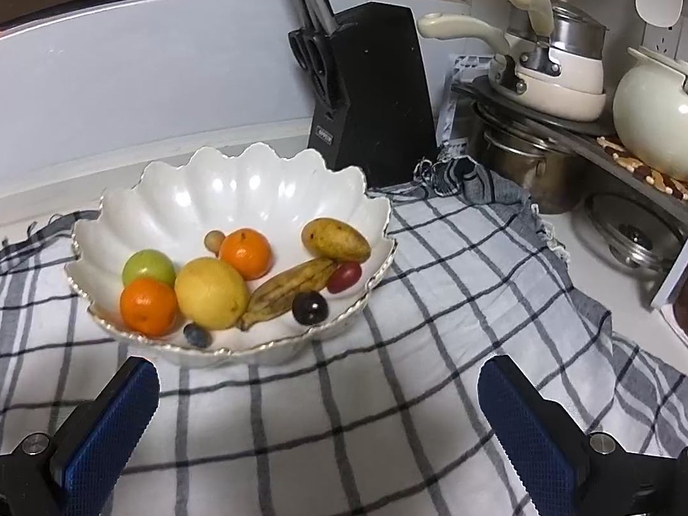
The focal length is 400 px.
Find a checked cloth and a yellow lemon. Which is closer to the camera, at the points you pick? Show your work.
Checked cloth: pixel (344, 445), depth: about 24.2 cm
Yellow lemon: pixel (211, 292), depth: about 28.2 cm
Depths: 24.2 < 28.2
Answer: checked cloth
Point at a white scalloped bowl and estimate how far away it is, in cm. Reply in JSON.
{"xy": [241, 182], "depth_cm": 43.4}
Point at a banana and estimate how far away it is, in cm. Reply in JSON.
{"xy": [290, 291], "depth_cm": 31.3}
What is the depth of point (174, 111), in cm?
46.7
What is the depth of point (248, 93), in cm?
49.1
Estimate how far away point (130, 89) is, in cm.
42.6
